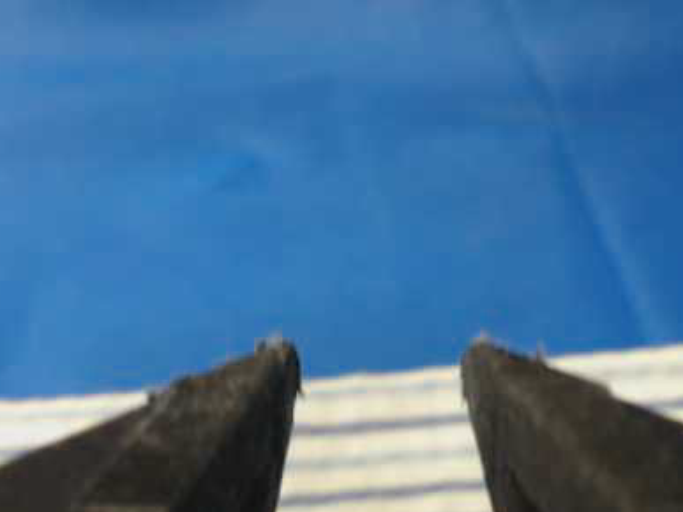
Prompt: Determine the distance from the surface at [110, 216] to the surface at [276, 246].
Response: Around 7.2 centimeters

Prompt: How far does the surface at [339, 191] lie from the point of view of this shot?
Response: Around 49.1 centimeters

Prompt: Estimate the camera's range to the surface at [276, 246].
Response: Around 46.9 centimeters

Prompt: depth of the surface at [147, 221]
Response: Around 48.0 centimeters

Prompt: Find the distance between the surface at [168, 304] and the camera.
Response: Around 44.9 centimeters

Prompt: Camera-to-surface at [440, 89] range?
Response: Around 53.5 centimeters

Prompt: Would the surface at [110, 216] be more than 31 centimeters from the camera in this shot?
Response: Yep

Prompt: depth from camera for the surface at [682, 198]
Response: Around 48.6 centimeters

